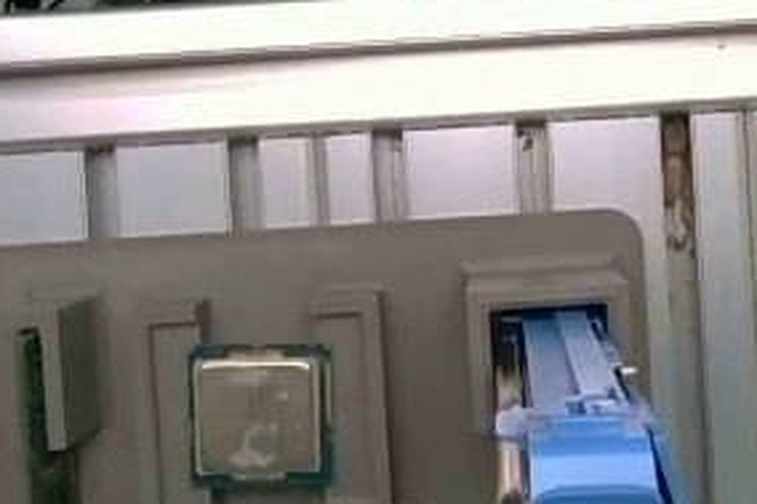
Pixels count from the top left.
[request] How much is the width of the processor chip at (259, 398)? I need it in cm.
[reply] 3.5 cm
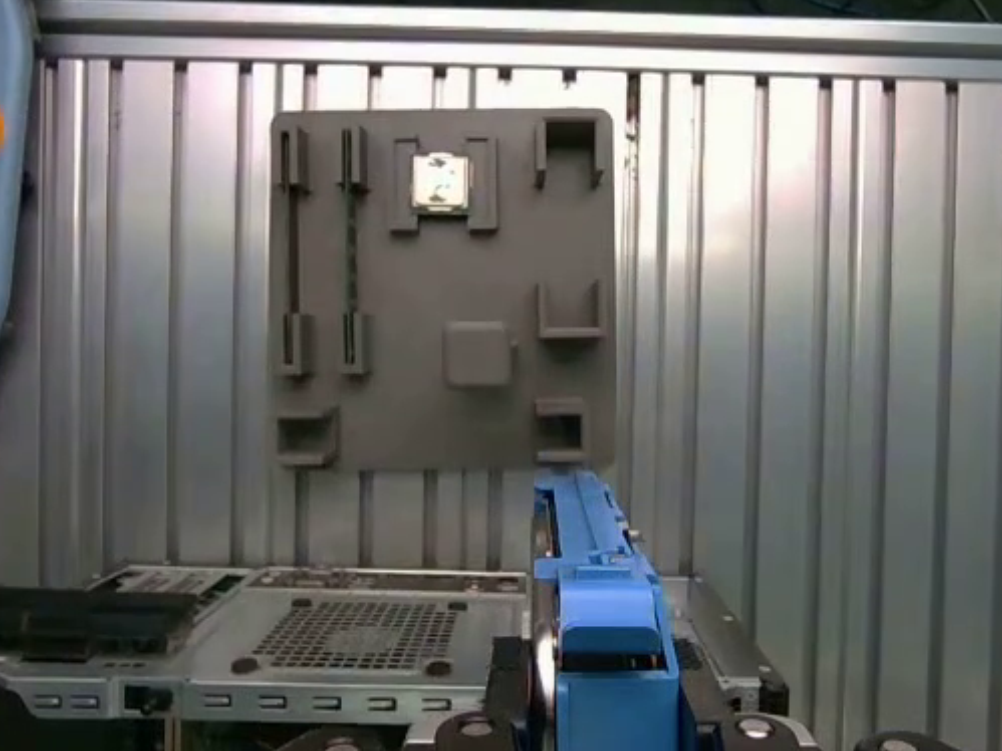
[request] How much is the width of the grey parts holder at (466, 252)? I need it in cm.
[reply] 20.5 cm
